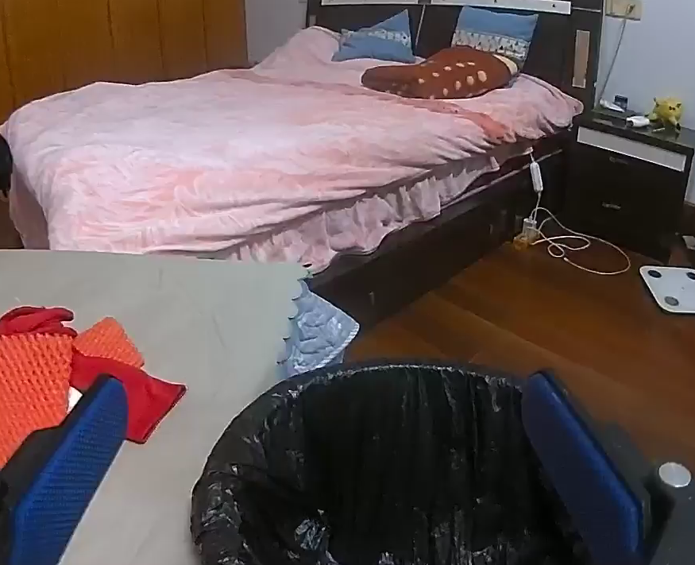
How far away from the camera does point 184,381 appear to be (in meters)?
0.467

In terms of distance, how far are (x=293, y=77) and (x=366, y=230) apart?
1.342m

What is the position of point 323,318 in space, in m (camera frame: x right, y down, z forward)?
(-0.034, 0.052, 0.711)

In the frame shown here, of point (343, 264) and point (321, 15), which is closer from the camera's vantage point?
point (343, 264)

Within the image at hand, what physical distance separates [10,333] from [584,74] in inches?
87.35

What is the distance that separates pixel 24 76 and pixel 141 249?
9.068 feet

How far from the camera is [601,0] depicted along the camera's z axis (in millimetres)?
1653

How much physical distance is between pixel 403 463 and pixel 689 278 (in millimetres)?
1589

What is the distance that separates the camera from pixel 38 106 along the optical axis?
160.3 centimetres

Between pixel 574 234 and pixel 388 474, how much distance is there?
1672mm

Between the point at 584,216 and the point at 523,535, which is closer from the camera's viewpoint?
the point at 523,535

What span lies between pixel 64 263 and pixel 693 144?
1.914 m

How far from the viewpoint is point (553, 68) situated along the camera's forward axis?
188.5cm

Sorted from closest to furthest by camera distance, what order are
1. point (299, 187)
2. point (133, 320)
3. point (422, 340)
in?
point (133, 320)
point (299, 187)
point (422, 340)

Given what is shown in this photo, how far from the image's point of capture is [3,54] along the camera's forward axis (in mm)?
2330

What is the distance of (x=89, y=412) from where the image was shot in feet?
0.314

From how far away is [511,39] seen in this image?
1887 millimetres

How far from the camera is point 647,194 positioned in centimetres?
156.6

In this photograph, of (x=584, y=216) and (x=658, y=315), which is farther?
(x=584, y=216)

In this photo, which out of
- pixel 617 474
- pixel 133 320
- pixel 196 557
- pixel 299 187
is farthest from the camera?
pixel 299 187

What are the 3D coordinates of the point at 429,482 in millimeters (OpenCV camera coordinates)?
(85, 207, 469)

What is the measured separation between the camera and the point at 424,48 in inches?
90.13

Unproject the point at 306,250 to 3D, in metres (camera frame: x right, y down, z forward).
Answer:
(-0.093, -0.071, 1.100)
